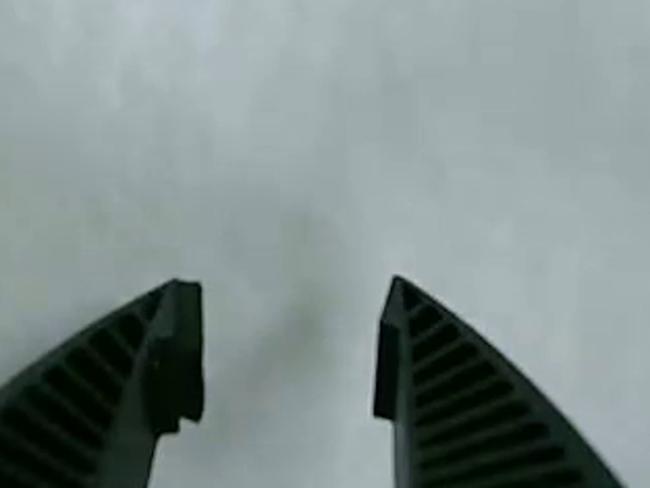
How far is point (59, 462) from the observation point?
98mm

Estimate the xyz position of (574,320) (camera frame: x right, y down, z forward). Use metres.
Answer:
(0.038, 0.011, 0.148)

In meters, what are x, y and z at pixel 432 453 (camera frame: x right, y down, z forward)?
(0.010, 0.020, 0.094)

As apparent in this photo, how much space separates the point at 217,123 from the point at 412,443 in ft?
0.232

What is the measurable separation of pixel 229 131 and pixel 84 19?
0.030 m

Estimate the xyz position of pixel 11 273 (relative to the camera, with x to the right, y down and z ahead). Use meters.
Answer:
(-0.051, 0.005, 0.150)

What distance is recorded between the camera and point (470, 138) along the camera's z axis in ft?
0.485

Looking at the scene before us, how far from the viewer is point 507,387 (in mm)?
103

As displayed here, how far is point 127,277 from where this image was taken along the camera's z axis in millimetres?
150

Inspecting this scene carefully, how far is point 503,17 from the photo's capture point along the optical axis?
0.481ft

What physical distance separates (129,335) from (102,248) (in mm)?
29

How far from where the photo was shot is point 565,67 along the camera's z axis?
0.483 ft

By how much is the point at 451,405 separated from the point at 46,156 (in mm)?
81

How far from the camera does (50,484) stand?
0.096m

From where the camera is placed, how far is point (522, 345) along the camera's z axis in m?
0.150

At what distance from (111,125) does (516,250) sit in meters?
0.067

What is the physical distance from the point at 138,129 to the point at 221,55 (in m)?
0.018

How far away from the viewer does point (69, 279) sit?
150 millimetres
